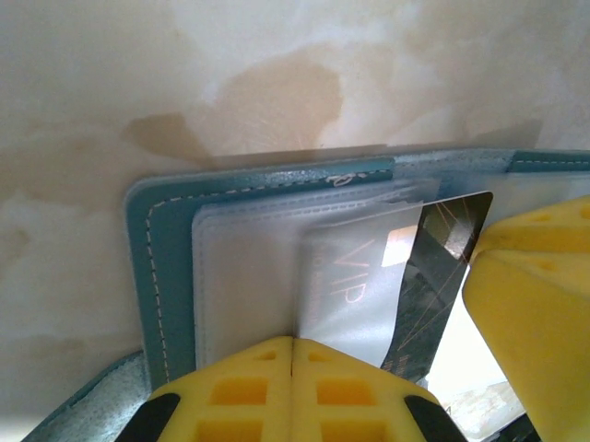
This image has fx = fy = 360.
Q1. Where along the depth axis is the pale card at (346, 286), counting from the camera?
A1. about 8.8 cm

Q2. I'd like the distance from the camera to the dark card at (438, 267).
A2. about 10.0 cm

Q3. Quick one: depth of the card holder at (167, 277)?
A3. about 7.0 cm

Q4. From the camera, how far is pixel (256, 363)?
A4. about 7.6 cm

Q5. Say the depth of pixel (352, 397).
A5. about 7.3 cm

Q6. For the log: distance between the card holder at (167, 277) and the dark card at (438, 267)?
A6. about 7.1 cm

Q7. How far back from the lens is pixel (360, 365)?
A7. about 7.5 cm

